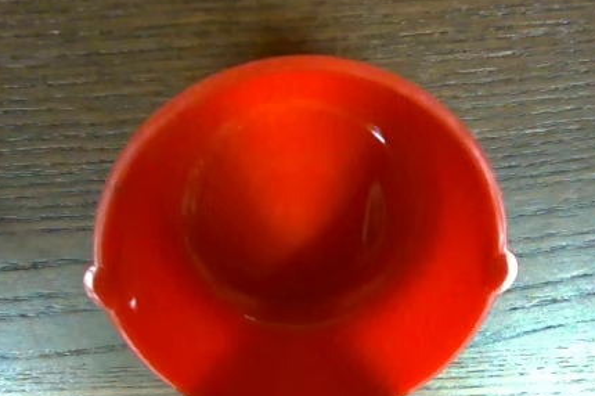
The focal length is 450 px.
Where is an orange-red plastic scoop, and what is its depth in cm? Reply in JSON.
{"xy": [299, 274], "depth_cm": 9.4}
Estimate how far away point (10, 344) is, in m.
0.097
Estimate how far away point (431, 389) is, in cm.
10.8
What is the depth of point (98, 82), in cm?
8.3
